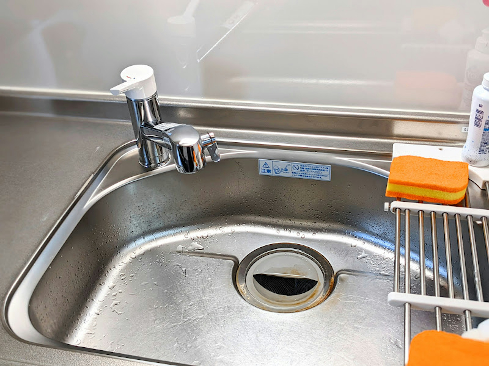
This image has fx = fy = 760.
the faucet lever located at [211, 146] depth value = 1.2 m
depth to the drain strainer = 1.3 m
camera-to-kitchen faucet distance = 1.2 m
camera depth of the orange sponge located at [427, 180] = 1.1 m
